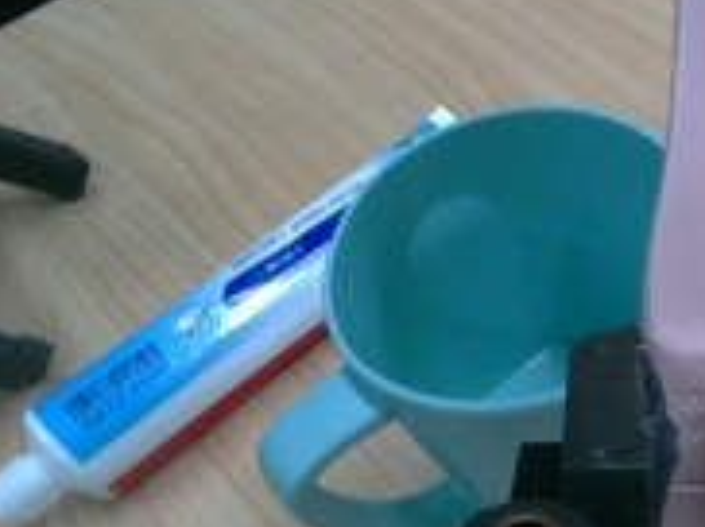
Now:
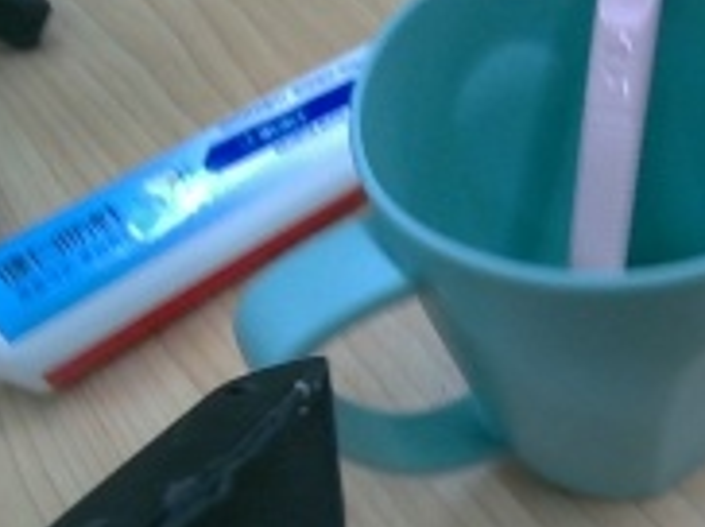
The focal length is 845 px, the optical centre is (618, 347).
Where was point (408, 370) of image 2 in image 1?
[406, 462]
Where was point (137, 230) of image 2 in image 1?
[173, 361]
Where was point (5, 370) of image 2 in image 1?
[78, 484]
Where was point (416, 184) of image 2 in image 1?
[381, 326]
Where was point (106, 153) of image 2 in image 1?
[144, 287]
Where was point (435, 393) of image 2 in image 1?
[427, 478]
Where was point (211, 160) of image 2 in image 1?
[228, 296]
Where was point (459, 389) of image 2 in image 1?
[442, 475]
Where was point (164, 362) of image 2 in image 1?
[203, 463]
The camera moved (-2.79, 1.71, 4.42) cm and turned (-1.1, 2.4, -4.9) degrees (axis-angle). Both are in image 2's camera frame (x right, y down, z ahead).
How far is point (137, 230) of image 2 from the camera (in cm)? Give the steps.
Match in image 1: (173, 361)
Lens distortion: small
Corrected for the turn = (173, 361) rotated by (1.1, -2.4, 4.9) degrees = (128, 304)
Shift in y = 304 − 230 = 74 px
Pixels from centre = 304 − 347 = -43 px
Depth = (focal length × move down − pixels from centre × move ahead) ÷ shift = (845 × 1.71 − (-43) × 4.42) ÷ 74 = (1444.95 − (-190.06)) ÷ 74 = 1635.01 ÷ 74 = 22.1 cm
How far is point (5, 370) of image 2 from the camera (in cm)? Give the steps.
Match in image 1: (78, 484)
Lens distortion: small
Corrected for the turn = (78, 484) rotated by (1.1, -2.4, 4.9) degrees = (19, 422)
Shift in y = 422 − 370 = 52 px
Pixels from centre = 422 − 347 = 75 px
Depth = (focal length × move down − pixels from centre × move ahead) ÷ shift = (845 × 1.71 − 75 × 4.42) ÷ 52 = (1444.95 − 331.5) ÷ 52 = 1113.45 ÷ 52 = 21.4 cm
